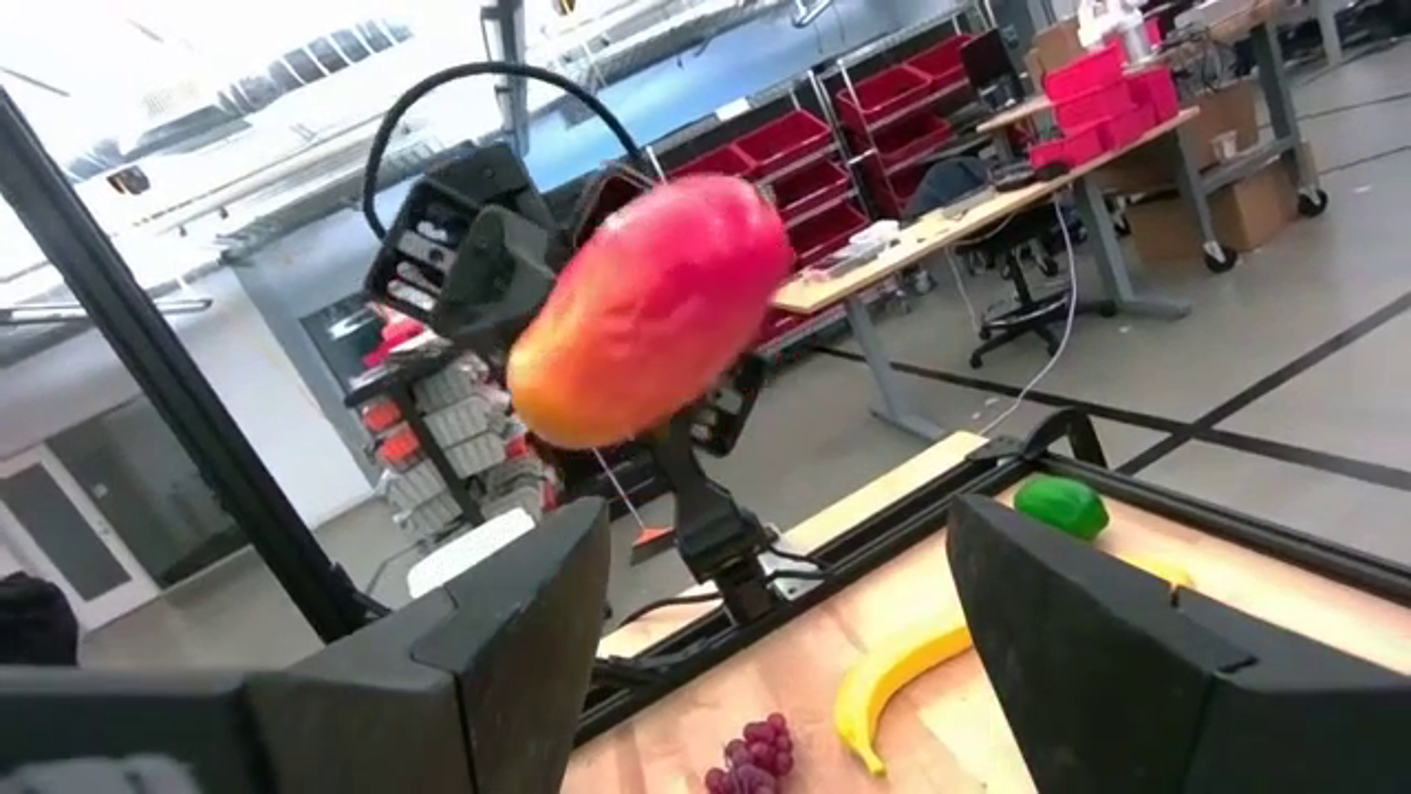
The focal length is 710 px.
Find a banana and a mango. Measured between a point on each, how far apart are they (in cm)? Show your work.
Banana: at (933, 640), depth ≈ 61.2 cm
Mango: at (629, 345), depth ≈ 21.8 cm
Gap across the image ≈ 31.2 cm
Depth gap = 61.2 - 21.8 = 39.4 cm
Total distance = √(gap across the image² + depth gap²) = √(31.2² + 39.4²) = 50.3 cm
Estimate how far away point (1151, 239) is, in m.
3.46
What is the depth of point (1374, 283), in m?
2.48
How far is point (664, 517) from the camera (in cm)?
343.9
